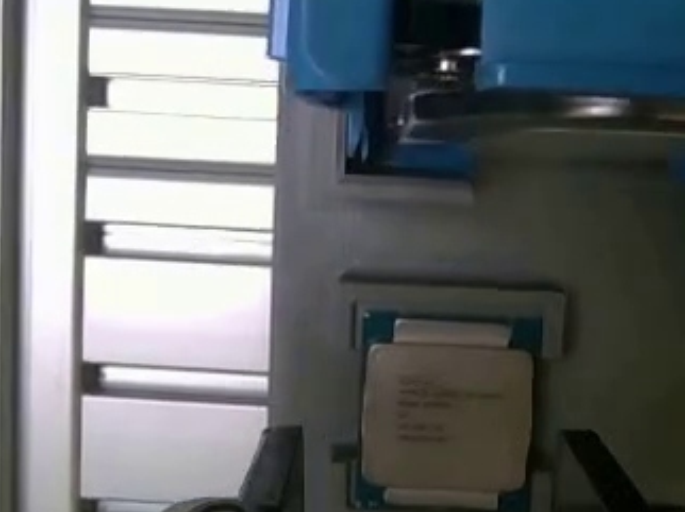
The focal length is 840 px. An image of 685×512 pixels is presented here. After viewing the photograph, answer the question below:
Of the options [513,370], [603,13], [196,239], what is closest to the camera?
[603,13]

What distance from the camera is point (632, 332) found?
0.726ft

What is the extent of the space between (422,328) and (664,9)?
0.16 meters

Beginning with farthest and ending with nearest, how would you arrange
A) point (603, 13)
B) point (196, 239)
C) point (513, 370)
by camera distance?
point (196, 239) > point (513, 370) > point (603, 13)

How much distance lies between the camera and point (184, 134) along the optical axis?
227 millimetres

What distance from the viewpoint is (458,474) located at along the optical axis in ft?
0.71

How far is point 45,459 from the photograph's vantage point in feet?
0.80

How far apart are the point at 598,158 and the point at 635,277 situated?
3.3 cm

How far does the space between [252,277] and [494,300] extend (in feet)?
0.22

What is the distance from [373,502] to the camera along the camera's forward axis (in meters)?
0.22

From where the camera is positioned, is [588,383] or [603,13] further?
[588,383]

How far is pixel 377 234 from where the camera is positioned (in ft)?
0.72

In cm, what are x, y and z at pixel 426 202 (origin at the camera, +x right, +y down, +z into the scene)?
(2.2, -1.4, 21.8)

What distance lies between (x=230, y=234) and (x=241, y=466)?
6.6cm

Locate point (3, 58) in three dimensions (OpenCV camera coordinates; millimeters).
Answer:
(-92, -54, 226)

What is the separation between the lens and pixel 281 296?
224 millimetres

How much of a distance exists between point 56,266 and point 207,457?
68mm

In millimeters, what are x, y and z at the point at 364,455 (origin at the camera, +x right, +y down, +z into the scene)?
(6, 51, 217)

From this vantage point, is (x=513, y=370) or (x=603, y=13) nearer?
(x=603, y=13)

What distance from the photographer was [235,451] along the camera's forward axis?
23.9 cm

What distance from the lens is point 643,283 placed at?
0.719 feet

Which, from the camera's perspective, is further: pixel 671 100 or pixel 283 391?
pixel 283 391

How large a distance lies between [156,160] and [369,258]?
64 millimetres
